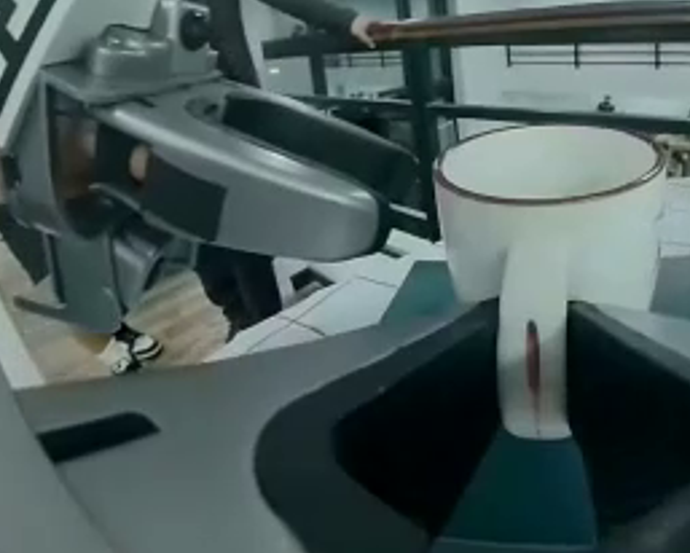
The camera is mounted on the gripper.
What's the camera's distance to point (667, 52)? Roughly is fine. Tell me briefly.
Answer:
Roughly 3.75 m.
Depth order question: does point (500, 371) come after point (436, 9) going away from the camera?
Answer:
No.
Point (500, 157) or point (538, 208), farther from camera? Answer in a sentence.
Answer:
Point (500, 157) lies farther out.
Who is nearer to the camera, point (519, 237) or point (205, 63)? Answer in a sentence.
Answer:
Point (519, 237) is nearer.
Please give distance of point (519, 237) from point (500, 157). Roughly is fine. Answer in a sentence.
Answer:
It comes to 0.04 m.
